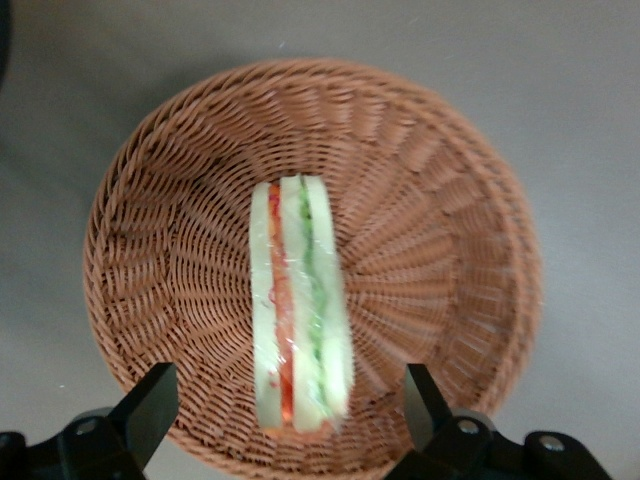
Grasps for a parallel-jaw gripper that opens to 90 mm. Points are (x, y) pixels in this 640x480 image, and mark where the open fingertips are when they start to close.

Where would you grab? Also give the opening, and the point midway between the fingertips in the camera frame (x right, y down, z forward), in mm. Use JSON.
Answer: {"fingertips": [[234, 360], [379, 348]], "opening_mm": 81, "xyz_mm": [-10, 60, 213]}

